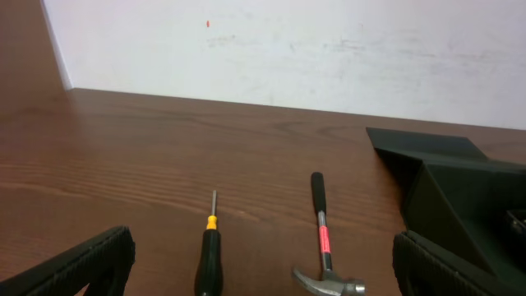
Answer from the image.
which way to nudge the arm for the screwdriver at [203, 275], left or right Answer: Left.
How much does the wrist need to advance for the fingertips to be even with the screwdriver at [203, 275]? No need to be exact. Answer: 95 mm.
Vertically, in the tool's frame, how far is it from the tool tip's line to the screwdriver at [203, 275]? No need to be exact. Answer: Down 137 mm.
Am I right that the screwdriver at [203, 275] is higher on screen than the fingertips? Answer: No.
